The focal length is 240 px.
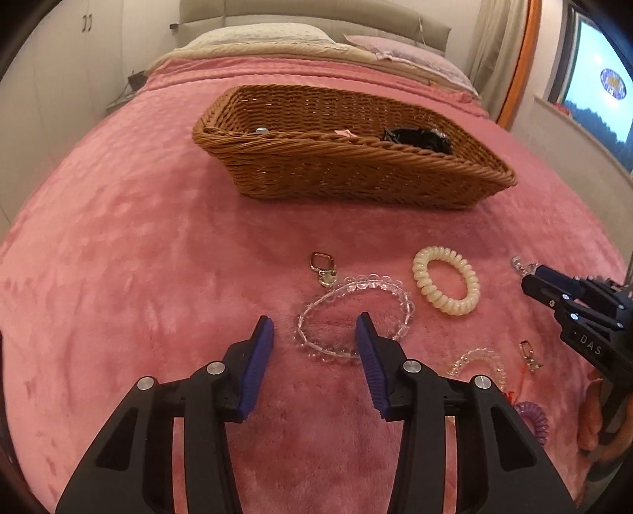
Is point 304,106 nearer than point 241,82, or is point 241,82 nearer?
point 304,106

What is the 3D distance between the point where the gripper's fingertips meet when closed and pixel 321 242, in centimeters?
5.6

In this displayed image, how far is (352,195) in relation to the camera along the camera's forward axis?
0.188 metres

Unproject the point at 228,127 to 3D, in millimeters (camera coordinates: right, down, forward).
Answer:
(-75, -113, 174)

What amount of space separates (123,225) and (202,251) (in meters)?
0.086

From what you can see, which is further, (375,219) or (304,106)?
(304,106)

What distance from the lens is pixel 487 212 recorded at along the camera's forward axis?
225 mm

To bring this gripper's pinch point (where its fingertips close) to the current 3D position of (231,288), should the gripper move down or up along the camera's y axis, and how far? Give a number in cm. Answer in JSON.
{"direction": "up", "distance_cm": 2.0}

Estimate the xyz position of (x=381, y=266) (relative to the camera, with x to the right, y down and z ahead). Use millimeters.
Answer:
(42, 3, 154)

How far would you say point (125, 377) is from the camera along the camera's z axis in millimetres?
86

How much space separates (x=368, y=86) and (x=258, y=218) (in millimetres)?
766

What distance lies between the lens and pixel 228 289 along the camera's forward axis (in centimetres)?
13.1

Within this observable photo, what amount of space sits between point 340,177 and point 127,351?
175 millimetres

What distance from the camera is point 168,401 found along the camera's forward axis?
61 millimetres

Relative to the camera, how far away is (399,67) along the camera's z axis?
0.832 meters

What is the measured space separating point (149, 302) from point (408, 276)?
16.2cm

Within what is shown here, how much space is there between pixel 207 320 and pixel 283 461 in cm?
8.0

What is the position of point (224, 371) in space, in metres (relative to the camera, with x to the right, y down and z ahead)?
(-0.032, 0.038, 0.074)

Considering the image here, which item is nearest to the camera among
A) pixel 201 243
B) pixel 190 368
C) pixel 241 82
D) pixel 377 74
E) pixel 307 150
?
pixel 190 368

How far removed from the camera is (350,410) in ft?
0.320

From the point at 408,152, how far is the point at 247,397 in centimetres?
15.9

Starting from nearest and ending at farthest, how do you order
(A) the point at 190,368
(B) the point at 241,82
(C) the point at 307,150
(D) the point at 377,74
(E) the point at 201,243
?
(A) the point at 190,368, (C) the point at 307,150, (E) the point at 201,243, (B) the point at 241,82, (D) the point at 377,74

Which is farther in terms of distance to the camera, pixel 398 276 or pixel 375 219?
pixel 375 219

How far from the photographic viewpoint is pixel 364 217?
0.598 ft

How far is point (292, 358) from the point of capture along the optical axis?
0.112 meters

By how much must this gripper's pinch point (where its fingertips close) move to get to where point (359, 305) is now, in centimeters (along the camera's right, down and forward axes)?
(2.4, -1.0, 0.4)

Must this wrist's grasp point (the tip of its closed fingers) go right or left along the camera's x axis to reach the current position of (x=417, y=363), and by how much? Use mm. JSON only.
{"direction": "right", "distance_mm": 37}
